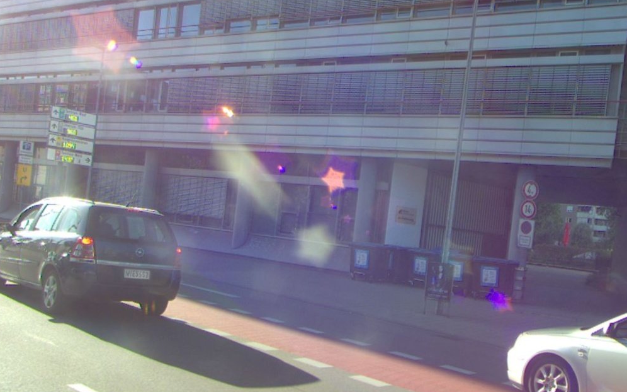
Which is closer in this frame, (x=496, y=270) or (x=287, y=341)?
(x=287, y=341)

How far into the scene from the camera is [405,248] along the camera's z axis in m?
21.7

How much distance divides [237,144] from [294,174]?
258cm

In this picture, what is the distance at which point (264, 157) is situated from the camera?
27.1m

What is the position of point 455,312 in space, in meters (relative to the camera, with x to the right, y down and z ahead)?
(3.75, 2.93, 15.91)

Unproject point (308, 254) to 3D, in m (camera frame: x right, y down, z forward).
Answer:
(-0.15, 2.22, 24.44)

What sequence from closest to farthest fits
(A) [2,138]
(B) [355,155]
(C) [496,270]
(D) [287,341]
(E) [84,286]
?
(E) [84,286] < (D) [287,341] < (C) [496,270] < (B) [355,155] < (A) [2,138]

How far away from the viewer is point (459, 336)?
12.3 metres

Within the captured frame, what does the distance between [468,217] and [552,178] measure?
15.1 ft

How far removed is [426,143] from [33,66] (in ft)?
79.1

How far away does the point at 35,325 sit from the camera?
841 cm

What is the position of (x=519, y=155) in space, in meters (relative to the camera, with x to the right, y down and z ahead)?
(6.47, -1.24, 19.09)

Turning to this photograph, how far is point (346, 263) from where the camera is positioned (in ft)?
76.0

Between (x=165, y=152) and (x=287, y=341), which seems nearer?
(x=287, y=341)

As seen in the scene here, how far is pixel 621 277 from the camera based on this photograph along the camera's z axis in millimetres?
27028

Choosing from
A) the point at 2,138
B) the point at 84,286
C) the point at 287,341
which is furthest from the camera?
the point at 2,138

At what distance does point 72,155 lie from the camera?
28.0 metres

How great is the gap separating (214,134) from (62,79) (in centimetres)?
1144

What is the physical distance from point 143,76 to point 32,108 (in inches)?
350

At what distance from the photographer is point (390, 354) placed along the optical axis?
9207 mm

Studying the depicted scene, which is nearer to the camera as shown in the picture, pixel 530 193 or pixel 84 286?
pixel 84 286

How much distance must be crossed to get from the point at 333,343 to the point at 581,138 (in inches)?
477

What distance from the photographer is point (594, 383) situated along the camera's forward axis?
6217 mm
